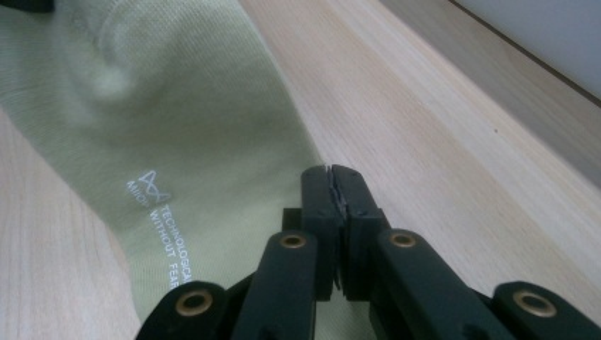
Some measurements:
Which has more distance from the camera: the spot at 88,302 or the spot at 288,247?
It's the spot at 88,302.
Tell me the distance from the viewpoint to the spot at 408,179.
Estimated at 4.8 inches.
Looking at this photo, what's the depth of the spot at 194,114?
About 3.7 inches.
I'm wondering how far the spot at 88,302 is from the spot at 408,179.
~5.0 inches
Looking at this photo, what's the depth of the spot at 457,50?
I'd estimate 5.9 inches.
